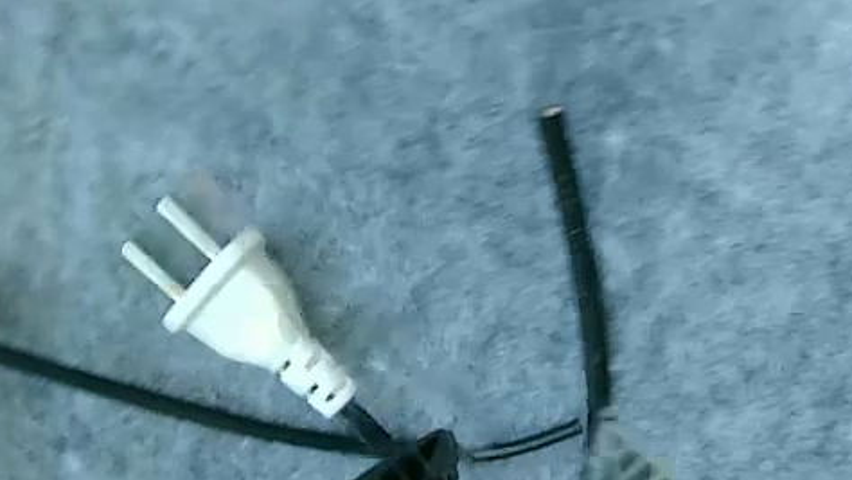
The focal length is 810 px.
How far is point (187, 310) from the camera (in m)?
0.159
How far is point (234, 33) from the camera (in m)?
0.151
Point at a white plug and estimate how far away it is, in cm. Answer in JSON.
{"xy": [241, 310], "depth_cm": 16.0}
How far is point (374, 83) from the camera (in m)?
0.153
